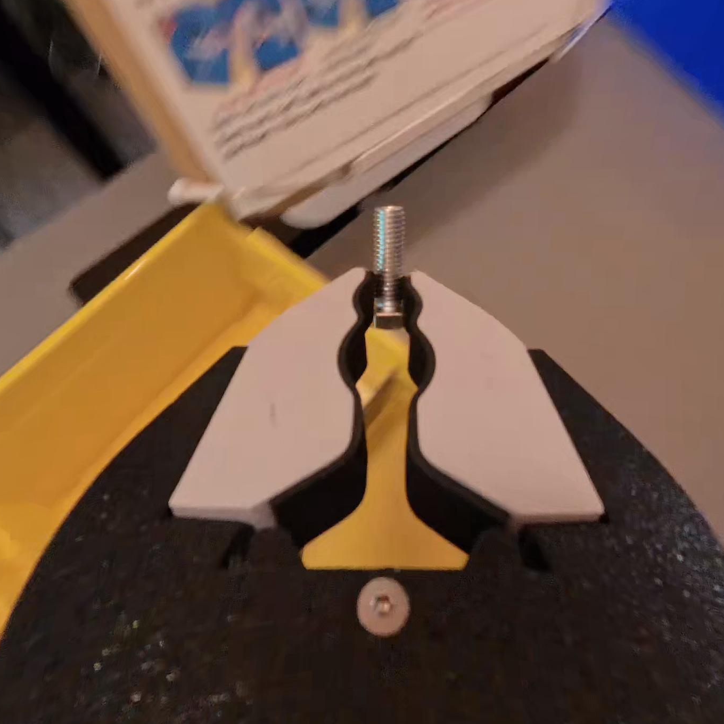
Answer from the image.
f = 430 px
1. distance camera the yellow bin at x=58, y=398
9.8 in
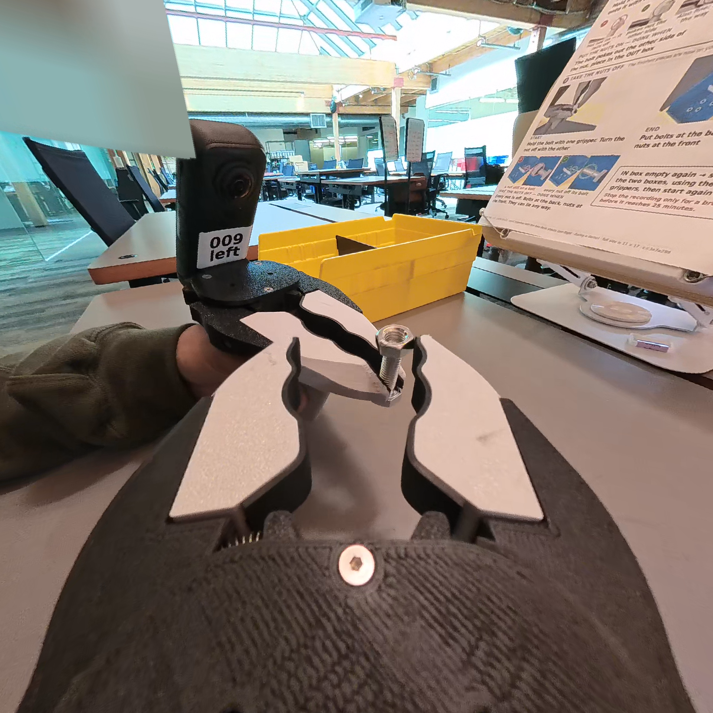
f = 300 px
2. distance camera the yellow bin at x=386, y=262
14.6 in
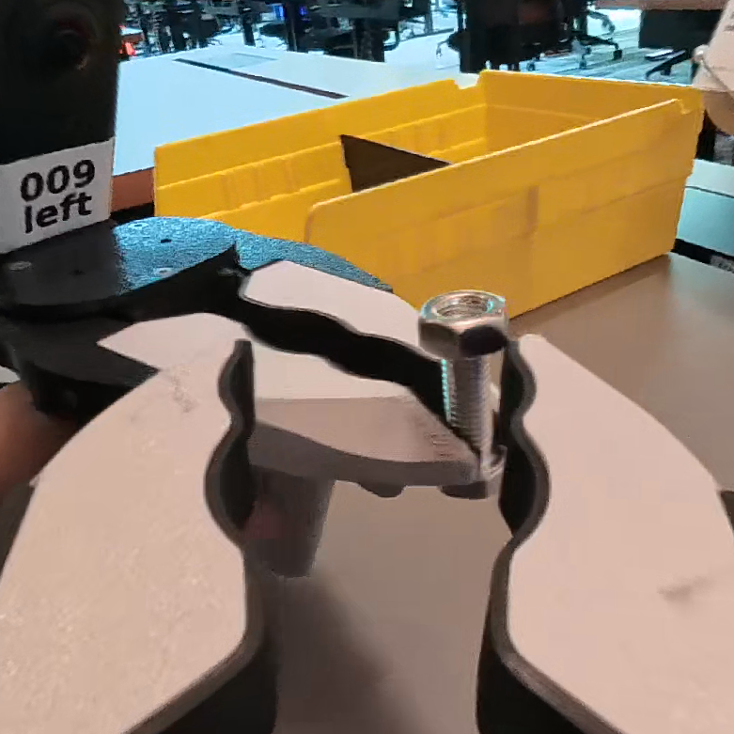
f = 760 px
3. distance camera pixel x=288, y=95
39.4 in
